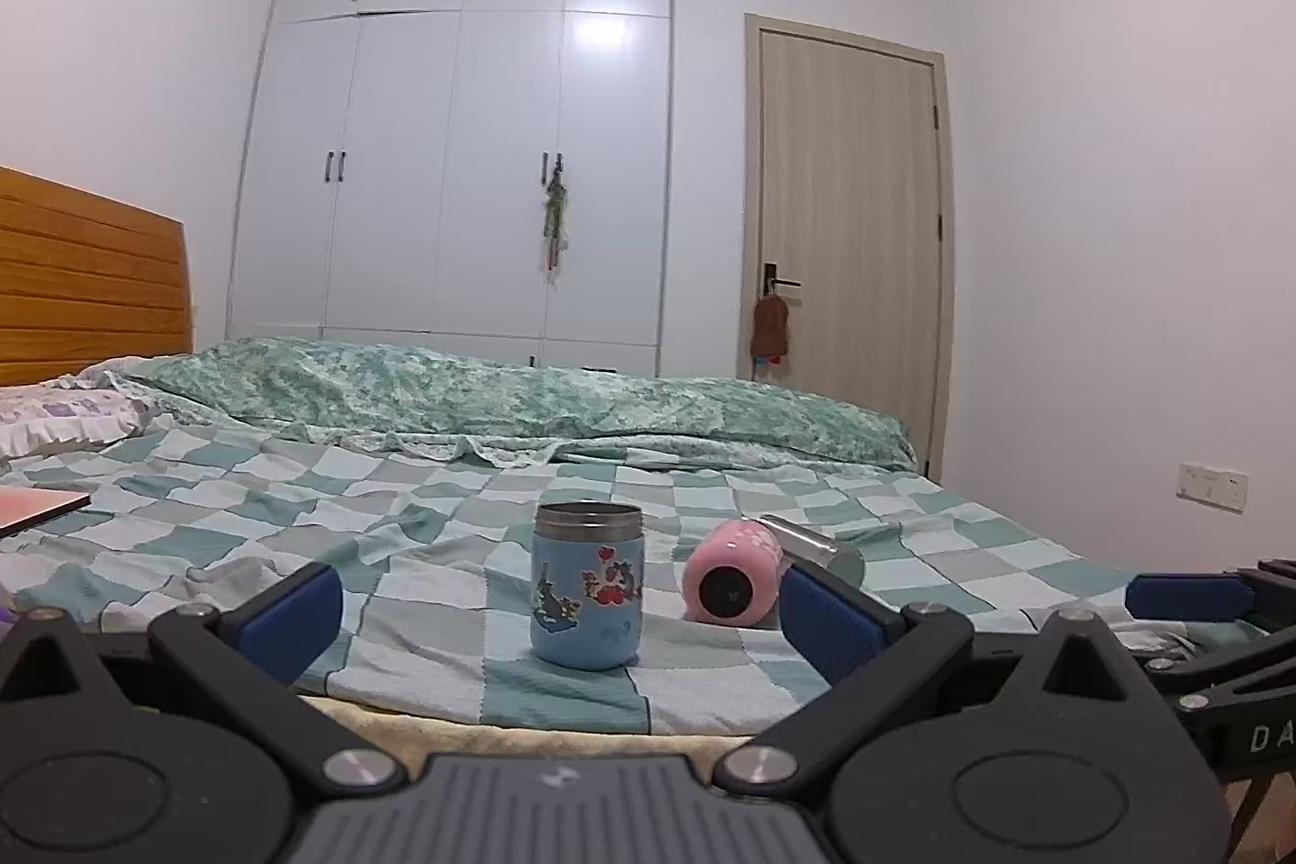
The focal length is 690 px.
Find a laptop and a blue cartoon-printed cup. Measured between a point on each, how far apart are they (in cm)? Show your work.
Laptop: pixel (28, 510), depth ≈ 61.8 cm
Blue cartoon-printed cup: pixel (588, 585), depth ≈ 45.5 cm
Difference in the image plane ≈ 65.3 cm
Depth difference = 61.8 - 45.5 = 16.3 cm
Total distance = √(difference in the image plane² + depth difference²) = √(65.3² + 16.3²) = 67.3 cm
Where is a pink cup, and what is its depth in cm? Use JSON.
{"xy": [729, 575], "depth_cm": 54.5}
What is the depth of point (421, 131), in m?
2.486
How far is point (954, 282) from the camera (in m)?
2.474
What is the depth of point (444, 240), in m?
2.511
